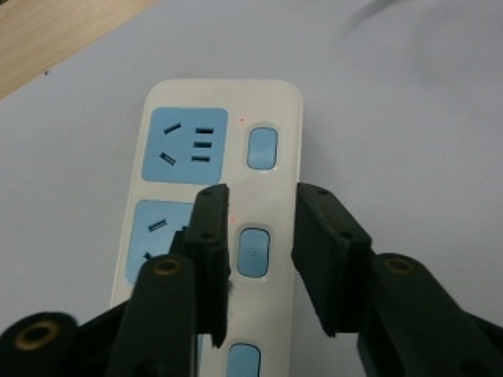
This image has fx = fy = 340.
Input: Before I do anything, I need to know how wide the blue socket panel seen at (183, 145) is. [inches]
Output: It measures about 1.3 inches.
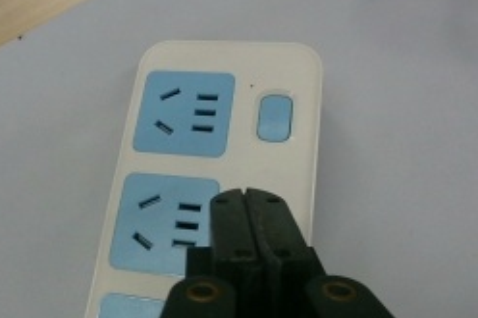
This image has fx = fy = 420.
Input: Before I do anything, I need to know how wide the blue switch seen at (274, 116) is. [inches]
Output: It measures about 0.5 inches.
